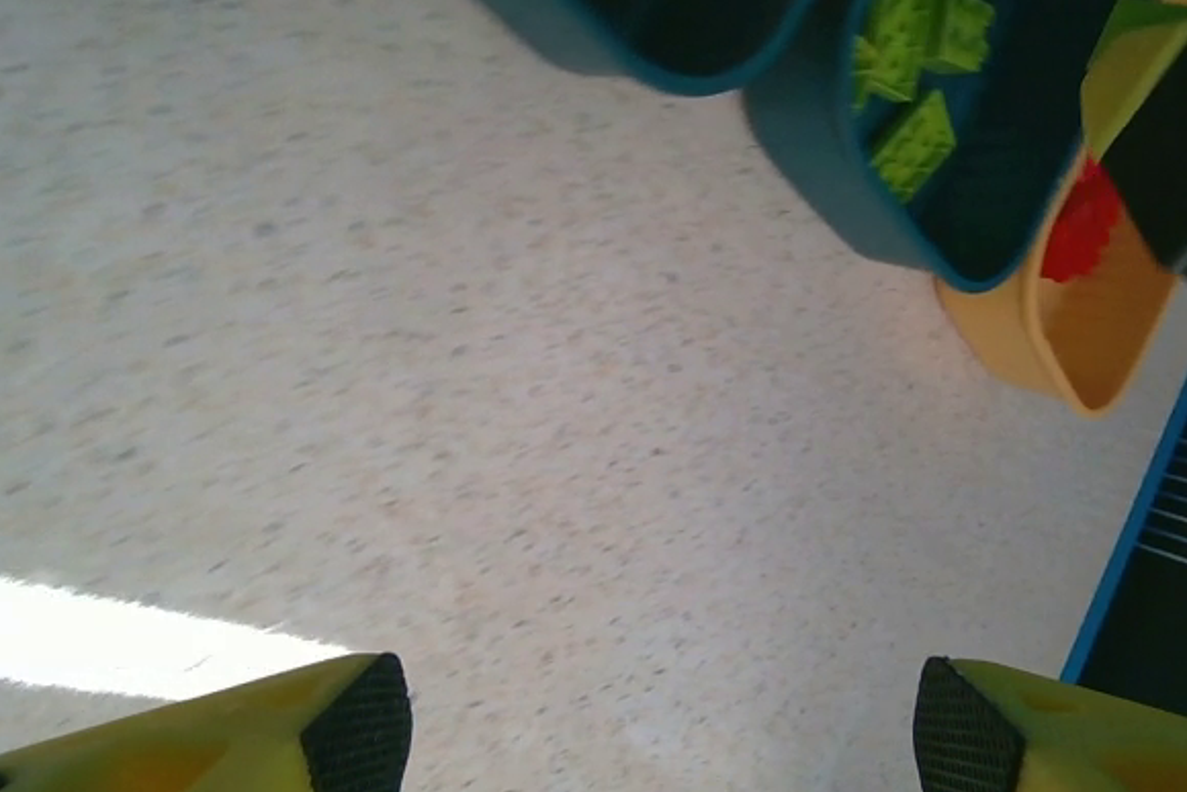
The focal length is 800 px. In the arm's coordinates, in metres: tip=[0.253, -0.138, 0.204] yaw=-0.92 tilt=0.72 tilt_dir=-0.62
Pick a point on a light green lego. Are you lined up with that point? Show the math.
Light green lego: at (917, 144)
Spot straight below the gripper: (248, 383)
Offset right in the picture ~ 0.301 m
Offset up in the picture ~ 0.075 m
Picture right, in the arm's axes = (cos(yaw), sin(yaw)) = (cos(-0.92), sin(-0.92)) = (0.606, -0.796)
Picture up, in the arm's axes = (-sin(yaw), cos(yaw)) = (0.796, 0.606)
Move = offset right * picture right + offset up * picture up = 0.301 * (0.606, -0.796) + 0.075 * (0.796, 0.606) = (0.242, -0.194) m
Target = tip + move = (0.253, -0.138) + (0.242, -0.194) = (0.495, -0.332) m
Distance to move = sqrt(0.242**2 + (-0.194)**2) = 0.310 m
Lined up (within 0.02 m)? 0.310 >= 0.02, so no
